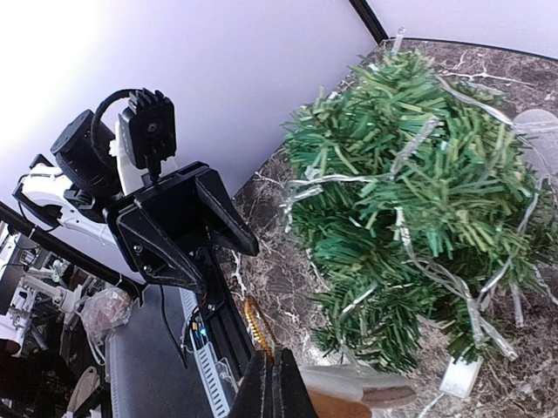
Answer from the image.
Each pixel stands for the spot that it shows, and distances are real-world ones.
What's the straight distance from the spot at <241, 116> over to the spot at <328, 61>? Roughly 0.276 m in a straight line.
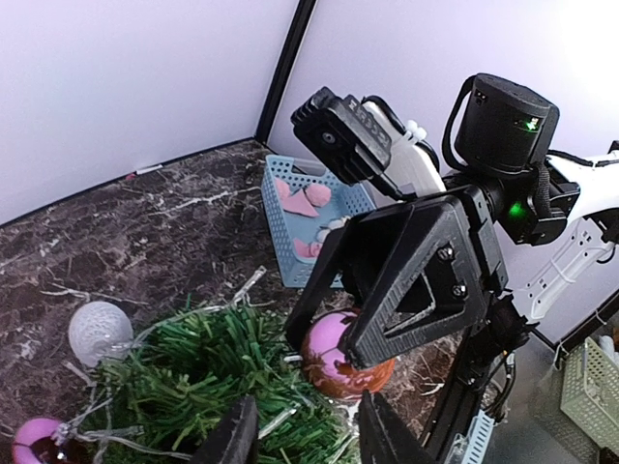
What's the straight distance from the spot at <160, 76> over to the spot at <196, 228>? Roughly 0.309 m in a straight line.
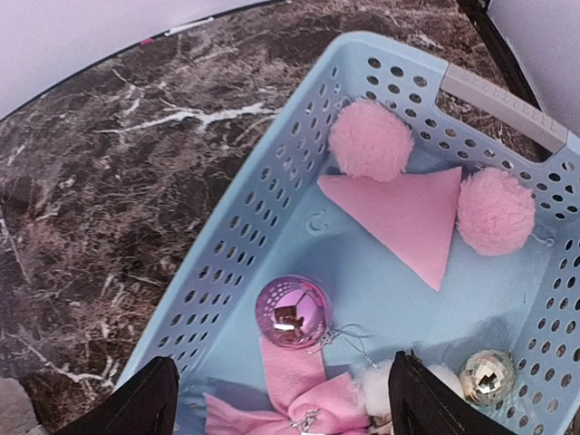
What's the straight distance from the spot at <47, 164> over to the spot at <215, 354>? Roughly 0.303 m in a straight line.
